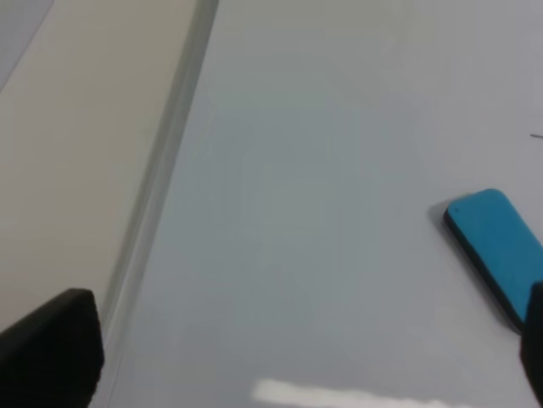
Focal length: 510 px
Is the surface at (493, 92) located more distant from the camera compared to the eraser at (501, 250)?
yes

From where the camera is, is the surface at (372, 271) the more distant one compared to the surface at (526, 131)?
no

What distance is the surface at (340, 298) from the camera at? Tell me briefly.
34.2 cm, roughly.

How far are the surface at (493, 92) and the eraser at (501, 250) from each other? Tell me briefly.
Best guess: 16.8 cm.

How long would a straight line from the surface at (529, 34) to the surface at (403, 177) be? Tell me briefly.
Around 21.7 cm, point to point.

